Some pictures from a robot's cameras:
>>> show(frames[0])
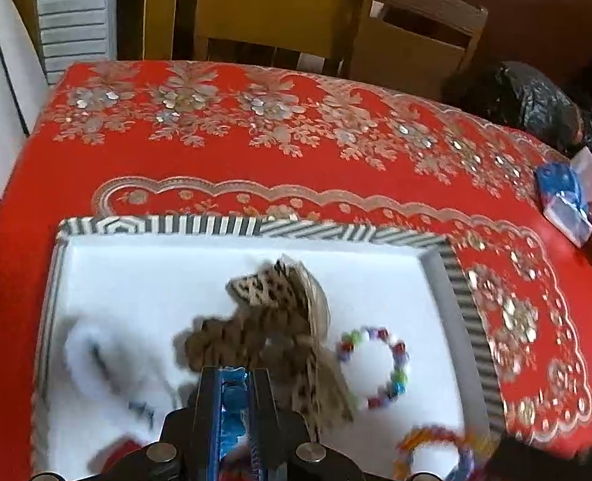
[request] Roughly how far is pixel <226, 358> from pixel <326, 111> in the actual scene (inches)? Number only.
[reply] 14.0
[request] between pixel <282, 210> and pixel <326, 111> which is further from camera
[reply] pixel <326, 111>
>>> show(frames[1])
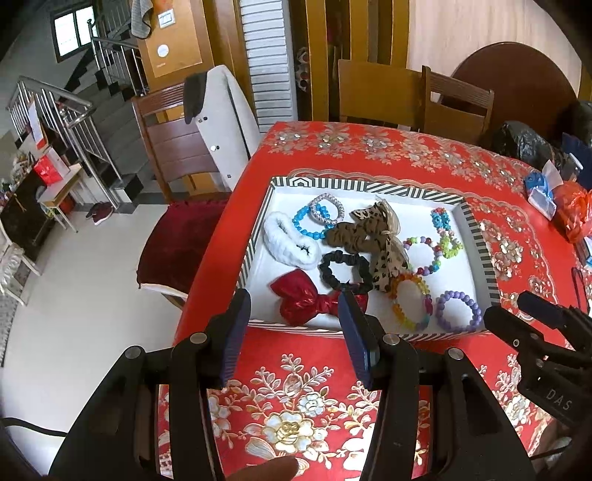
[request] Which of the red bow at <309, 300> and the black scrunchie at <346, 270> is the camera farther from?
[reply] black scrunchie
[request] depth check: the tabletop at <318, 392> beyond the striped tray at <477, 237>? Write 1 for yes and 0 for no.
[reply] 0
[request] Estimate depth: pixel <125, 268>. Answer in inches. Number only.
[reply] 48.4
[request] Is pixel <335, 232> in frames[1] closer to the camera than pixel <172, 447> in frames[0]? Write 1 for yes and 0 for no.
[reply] 0
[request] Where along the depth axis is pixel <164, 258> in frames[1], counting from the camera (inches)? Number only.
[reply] 27.9
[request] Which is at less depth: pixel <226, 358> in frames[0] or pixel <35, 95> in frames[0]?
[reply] pixel <226, 358> in frames[0]
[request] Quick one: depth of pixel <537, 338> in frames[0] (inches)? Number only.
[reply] 14.3
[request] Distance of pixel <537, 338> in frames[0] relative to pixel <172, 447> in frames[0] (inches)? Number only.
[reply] 17.0
